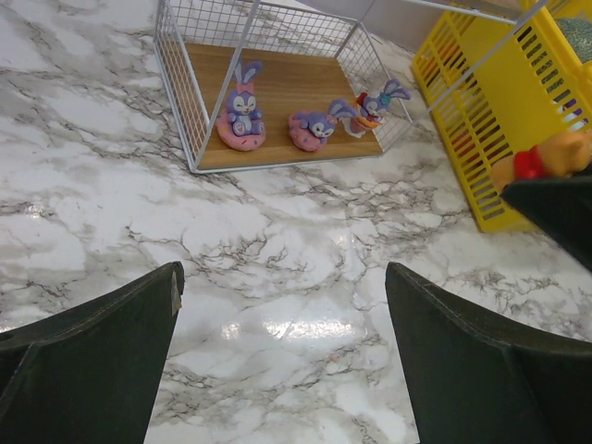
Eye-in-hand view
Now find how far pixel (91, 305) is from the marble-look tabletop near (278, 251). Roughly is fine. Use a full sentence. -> The distance of the marble-look tabletop near (278, 251) from pixel (91, 305) is about 13 in.
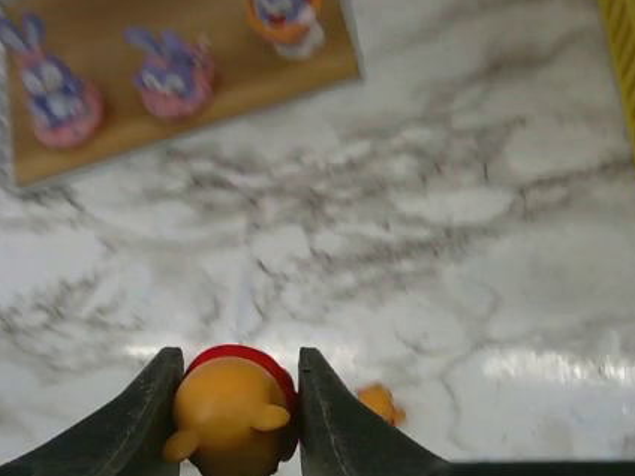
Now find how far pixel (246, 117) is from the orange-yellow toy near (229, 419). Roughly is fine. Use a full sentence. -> The distance of the orange-yellow toy near (229, 419) from pixel (246, 117) is about 15 in.
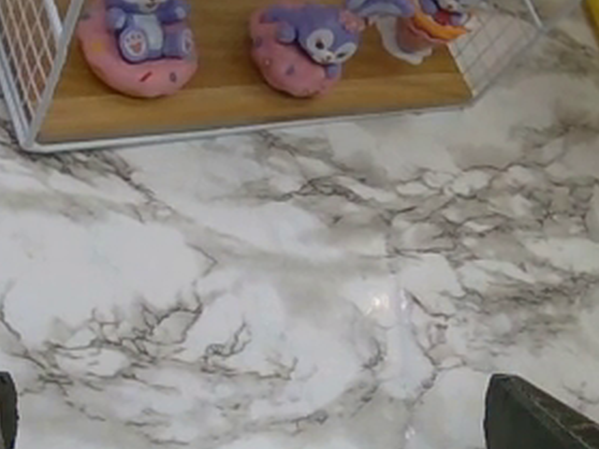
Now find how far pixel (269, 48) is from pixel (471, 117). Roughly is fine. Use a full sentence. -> The distance of pixel (471, 117) from pixel (269, 48) is about 7 in.
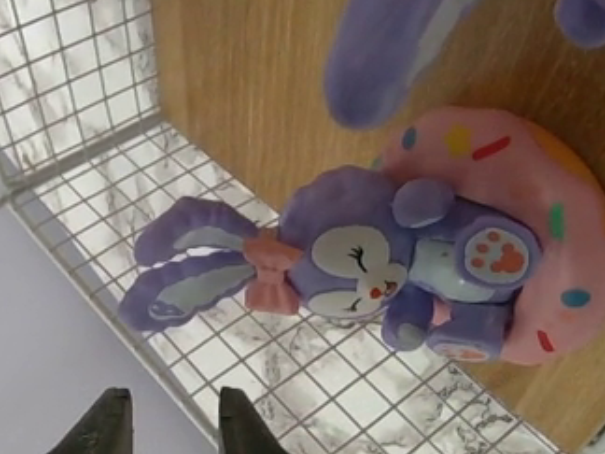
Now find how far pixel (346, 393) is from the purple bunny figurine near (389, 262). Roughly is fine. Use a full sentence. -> The distance of the purple bunny figurine near (389, 262) from pixel (346, 393) is about 7 in.
